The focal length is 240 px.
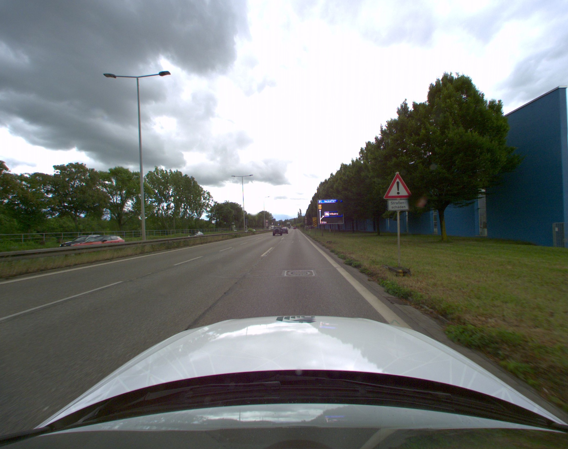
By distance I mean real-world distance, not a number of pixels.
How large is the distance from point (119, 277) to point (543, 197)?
22083 millimetres

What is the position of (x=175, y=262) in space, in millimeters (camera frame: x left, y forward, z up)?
(4849, 10785, -1687)

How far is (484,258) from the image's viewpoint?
795 cm

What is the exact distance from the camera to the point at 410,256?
9696 millimetres

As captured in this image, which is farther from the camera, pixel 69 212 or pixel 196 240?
pixel 69 212

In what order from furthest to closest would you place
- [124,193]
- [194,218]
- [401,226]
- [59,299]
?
[194,218] > [124,193] > [401,226] > [59,299]

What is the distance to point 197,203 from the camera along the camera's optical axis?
71.6 meters

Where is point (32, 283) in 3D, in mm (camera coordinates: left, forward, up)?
(7204, 7060, -1674)

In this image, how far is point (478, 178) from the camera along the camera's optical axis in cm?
1324

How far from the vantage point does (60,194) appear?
114 feet

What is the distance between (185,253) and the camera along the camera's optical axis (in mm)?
14371

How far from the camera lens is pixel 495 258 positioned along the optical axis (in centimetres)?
768

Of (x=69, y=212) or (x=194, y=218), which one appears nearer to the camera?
(x=69, y=212)

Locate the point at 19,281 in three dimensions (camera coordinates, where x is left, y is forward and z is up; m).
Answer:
(7.94, 7.42, -1.69)

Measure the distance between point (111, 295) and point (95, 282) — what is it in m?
1.96

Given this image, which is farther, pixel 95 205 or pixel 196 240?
pixel 95 205

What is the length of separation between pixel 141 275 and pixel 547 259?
12990 millimetres

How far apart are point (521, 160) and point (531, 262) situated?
1165 cm

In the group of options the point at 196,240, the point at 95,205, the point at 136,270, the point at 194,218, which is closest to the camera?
the point at 136,270

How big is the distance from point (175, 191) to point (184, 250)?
4942 centimetres

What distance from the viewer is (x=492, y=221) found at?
692 inches

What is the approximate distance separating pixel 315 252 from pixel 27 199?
119ft

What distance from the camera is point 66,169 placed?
112ft
